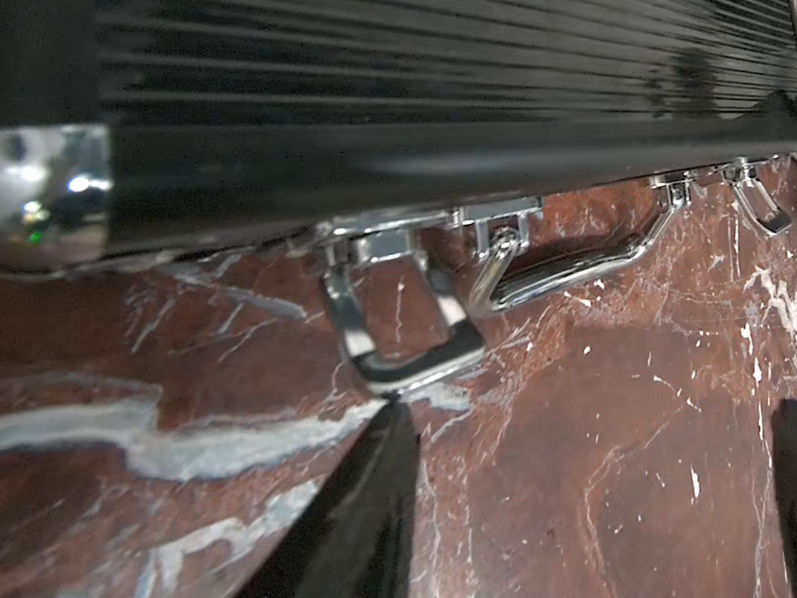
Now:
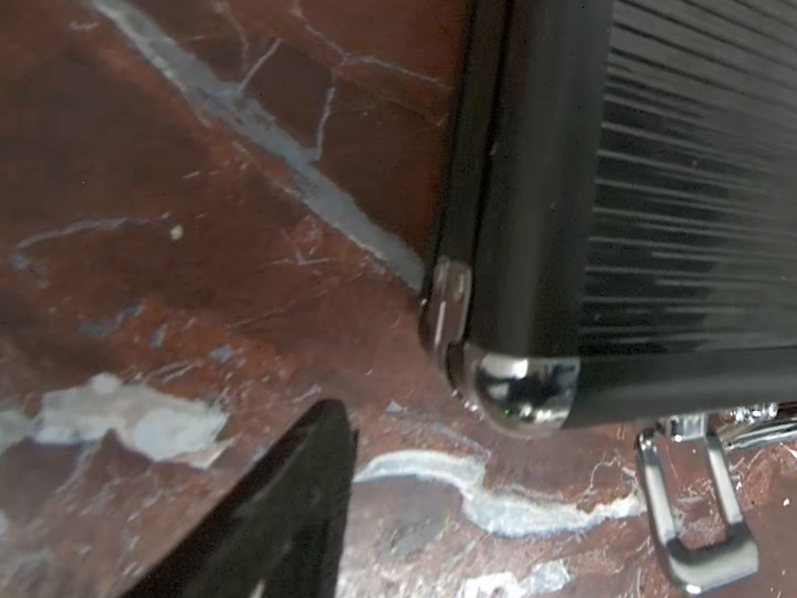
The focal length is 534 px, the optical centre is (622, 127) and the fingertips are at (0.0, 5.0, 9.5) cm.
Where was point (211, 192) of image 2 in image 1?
out of view
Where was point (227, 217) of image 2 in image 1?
out of view
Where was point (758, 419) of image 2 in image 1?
[509, 254]
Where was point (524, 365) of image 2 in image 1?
[2, 147]
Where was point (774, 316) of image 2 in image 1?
[439, 90]
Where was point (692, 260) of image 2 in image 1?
[298, 21]
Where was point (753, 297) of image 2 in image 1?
[403, 69]
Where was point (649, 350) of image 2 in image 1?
[239, 120]
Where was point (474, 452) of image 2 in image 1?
[133, 392]
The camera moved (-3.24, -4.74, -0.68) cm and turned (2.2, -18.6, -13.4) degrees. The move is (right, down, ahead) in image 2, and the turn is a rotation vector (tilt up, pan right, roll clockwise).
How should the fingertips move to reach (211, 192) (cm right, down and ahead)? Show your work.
In image 1: out of view, so can't triangulate
Depth by eye ≈ 11.8 cm
Right of the camera = (x - centre x) * depth / focal length = (211 - 622) * 11.8 / 534 = -9.1 cm
Down from the camera = (y - centre y) * depth / focal length = (192 - 127) * 11.8 / 534 = 1.4 cm
From the fingertips = (right, down, depth) - fingertips = (-9.1, 1.4, 11.8) - (0.0, 5.0, 9.5) = (-9.1, -3.6, 2.3) cm
Between the fingers? no
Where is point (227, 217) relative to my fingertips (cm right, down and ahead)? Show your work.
In image 1: out of view, so can't triangulate
Depth by eye ≈ 12.0 cm
Right of the camera = (x - centre x) * depth / focal length = (227 - 622) * 12.0 / 534 = -8.9 cm
Down from the camera = (y - centre y) * depth / focal length = (217 - 127) * 12.0 / 534 = 2.0 cm
From the fingertips = (right, down, depth) - fingertips = (-8.9, 2.0, 12.0) - (0.0, 5.0, 9.5) = (-8.9, -3.0, 2.5) cm
Between the fingers? no
